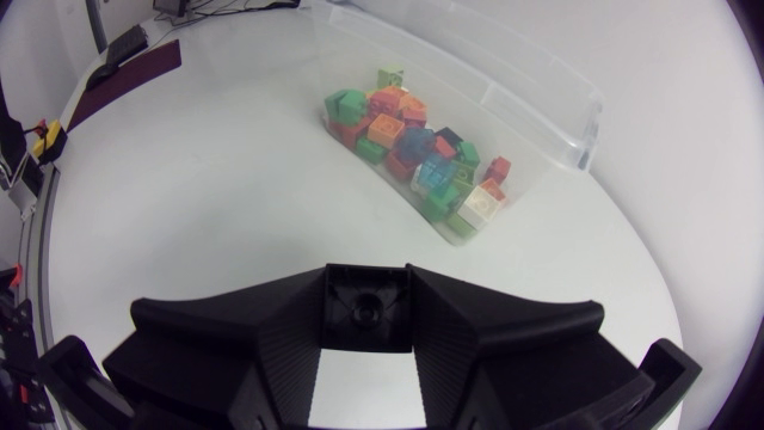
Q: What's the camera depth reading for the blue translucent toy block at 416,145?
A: 22.8 cm.
